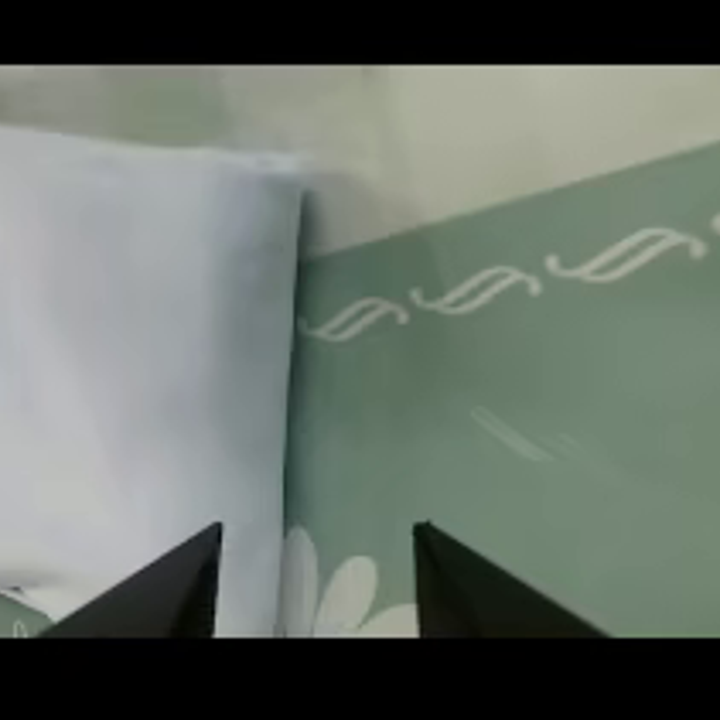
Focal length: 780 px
Question: depth from camera for point (571, 472)
Reply in plain English.
Answer: Its depth is about 19.7 cm.

Question: Estimate depth: point (93, 185). Reply in plain English.
Answer: Looks like 23.2 cm.

Question: camera to point (653, 418) distance pls
Reply in plain English.
Answer: Maybe 18.6 cm.

Question: i need the depth for point (653, 274)
Reply in plain English.
Answer: That's 18.4 cm.

Question: Which object, point (319, 421) or point (571, 564), has more distance to the camera? Reply in plain English.
Answer: It's point (319, 421).

Question: Next, the distance between point (441, 254) and point (571, 564). Reply in plain English.
Answer: The distance is about 8.5 cm.

